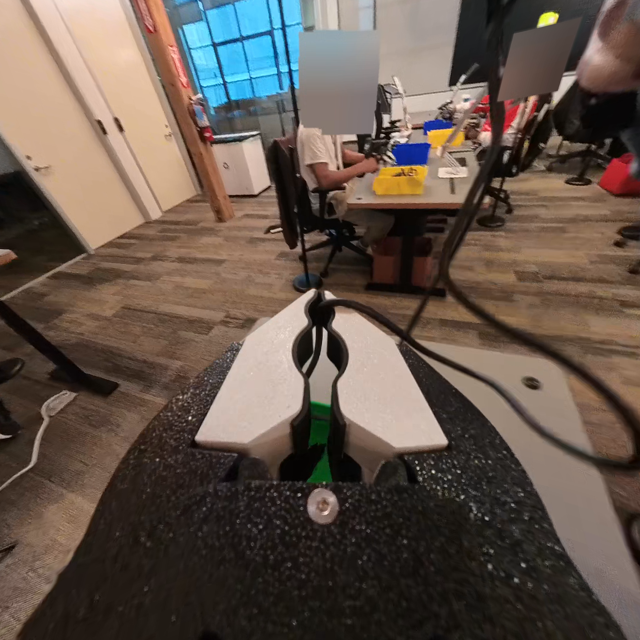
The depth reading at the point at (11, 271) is 2.70 m.
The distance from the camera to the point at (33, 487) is 1.24 m.
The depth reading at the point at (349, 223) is 2.03 m.
